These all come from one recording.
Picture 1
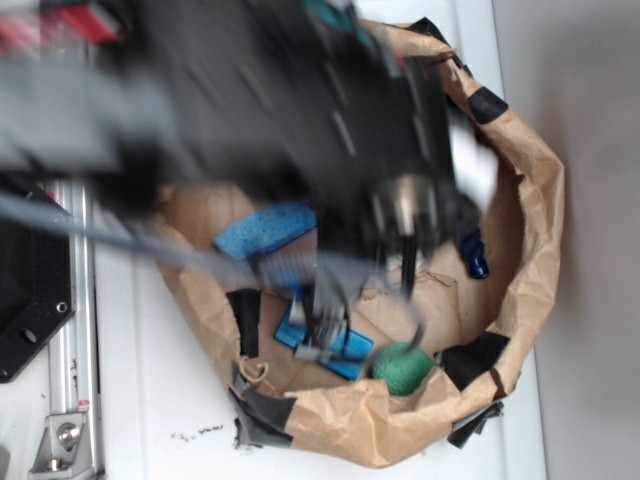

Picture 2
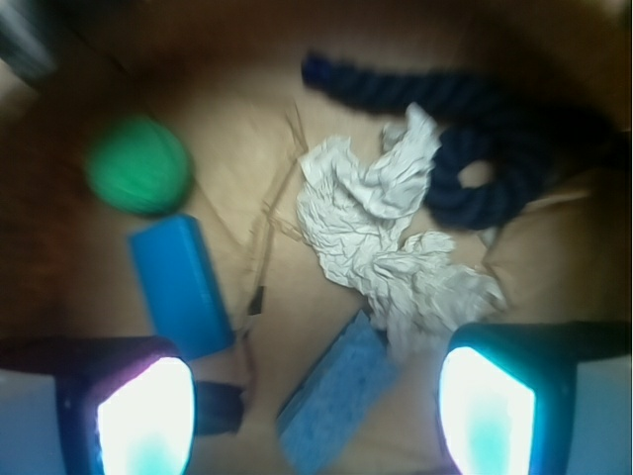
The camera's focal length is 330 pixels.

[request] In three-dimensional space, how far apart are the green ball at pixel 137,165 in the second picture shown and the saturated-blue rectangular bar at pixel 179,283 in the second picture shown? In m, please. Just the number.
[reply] 0.051
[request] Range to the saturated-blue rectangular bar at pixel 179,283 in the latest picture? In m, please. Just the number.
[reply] 0.140
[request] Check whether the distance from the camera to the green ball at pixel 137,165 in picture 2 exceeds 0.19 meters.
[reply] No
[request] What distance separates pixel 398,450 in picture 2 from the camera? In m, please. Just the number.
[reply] 0.151
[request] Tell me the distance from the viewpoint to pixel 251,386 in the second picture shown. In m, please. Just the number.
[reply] 0.156
